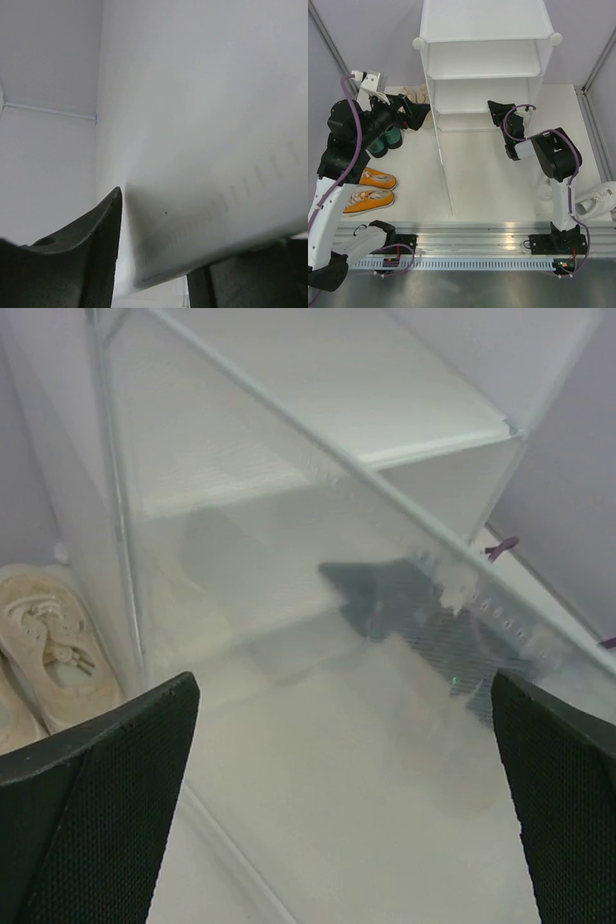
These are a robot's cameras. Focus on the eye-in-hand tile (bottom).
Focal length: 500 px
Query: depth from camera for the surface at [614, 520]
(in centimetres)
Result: 78.7 centimetres
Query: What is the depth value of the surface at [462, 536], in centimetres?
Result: 60.9 centimetres
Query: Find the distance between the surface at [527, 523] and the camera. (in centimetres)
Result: 92.9 centimetres
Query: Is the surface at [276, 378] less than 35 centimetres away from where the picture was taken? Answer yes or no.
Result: no
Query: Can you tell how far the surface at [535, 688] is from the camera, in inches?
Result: 4.8 inches
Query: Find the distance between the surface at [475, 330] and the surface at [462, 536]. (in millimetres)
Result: 225 millimetres
